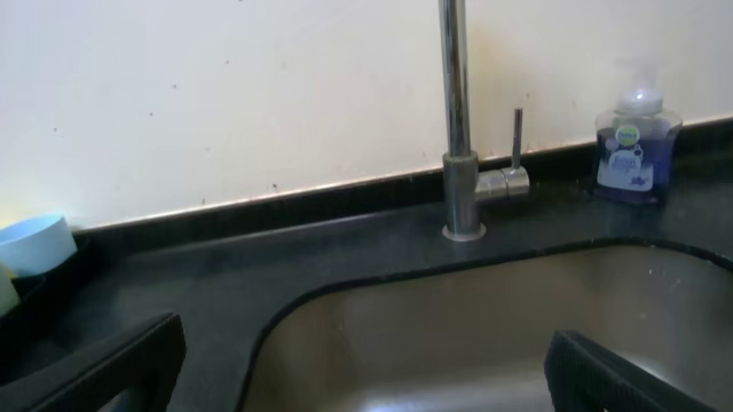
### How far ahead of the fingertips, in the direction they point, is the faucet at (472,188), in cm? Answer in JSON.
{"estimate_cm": 31}

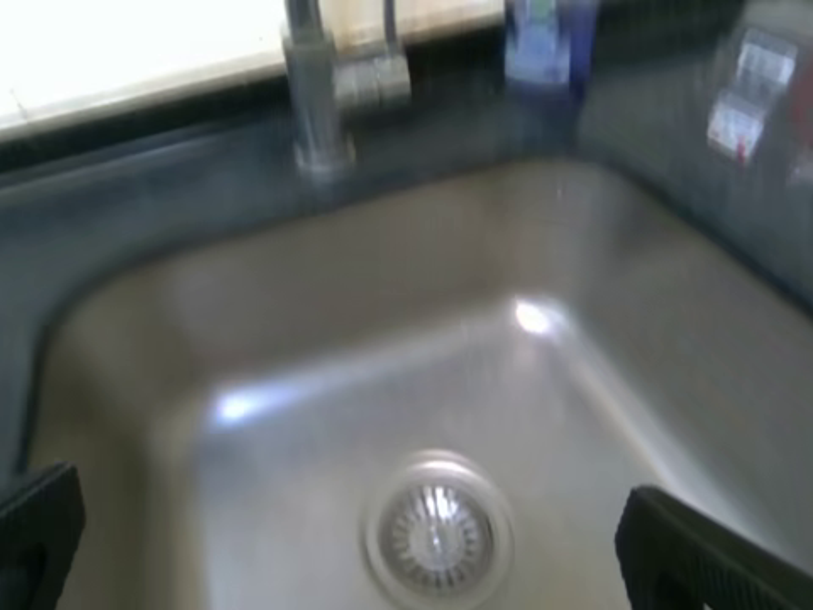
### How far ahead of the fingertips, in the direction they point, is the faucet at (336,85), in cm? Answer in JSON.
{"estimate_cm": 38}

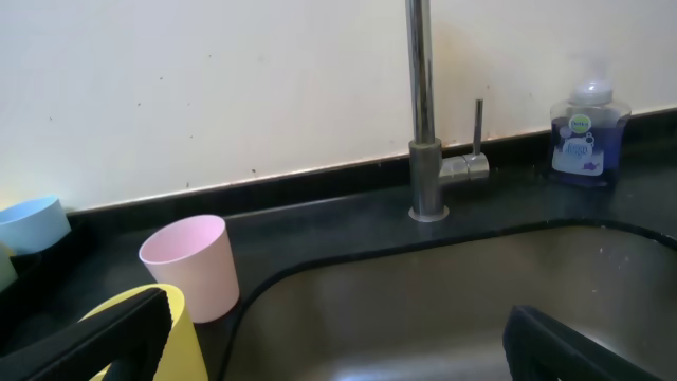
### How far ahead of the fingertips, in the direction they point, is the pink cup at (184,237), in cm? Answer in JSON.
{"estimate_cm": 21}

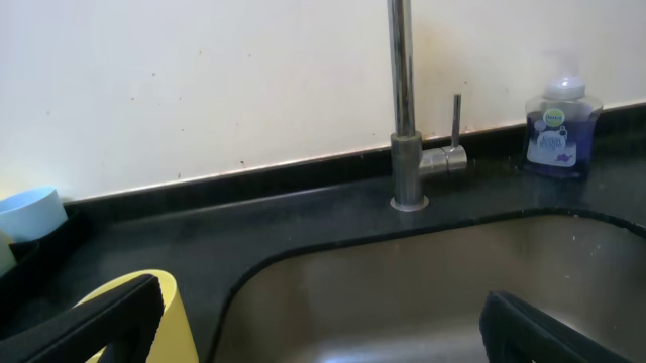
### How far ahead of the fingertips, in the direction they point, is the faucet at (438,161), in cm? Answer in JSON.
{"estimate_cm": 31}

